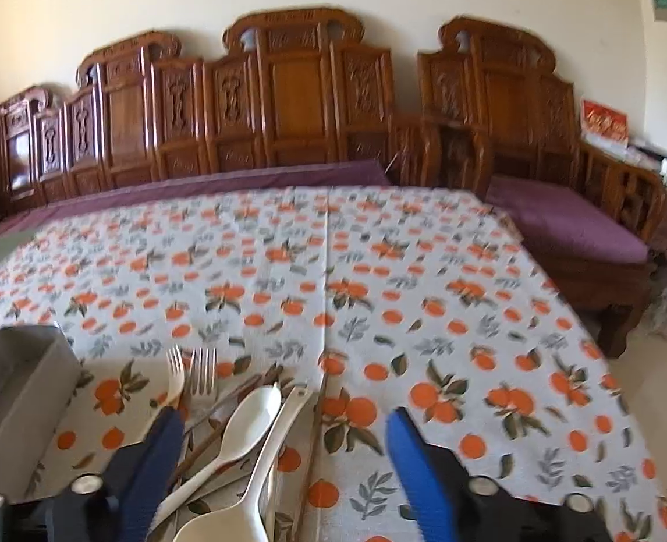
What is the depth value of point (x=197, y=74), in cm? A rough figure will do. Answer in a sentence.
The camera sees point (x=197, y=74) at a depth of 118cm.
Say the depth of point (x=223, y=28). Measure in cm. A rough figure will do. Answer in a sentence.
Looking through the camera, point (x=223, y=28) is about 114cm away.
Work out how far point (x=197, y=74) is from point (x=465, y=136). Measure in cm. A rough figure will do. Answer in a sentence.
A straight line from point (x=197, y=74) to point (x=465, y=136) would be 101cm long.
Depth-wise, point (x=206, y=193) or point (x=465, y=136): which comes first? Answer in a sentence.
Between point (x=206, y=193) and point (x=465, y=136), the one more in the foreground is point (x=465, y=136).
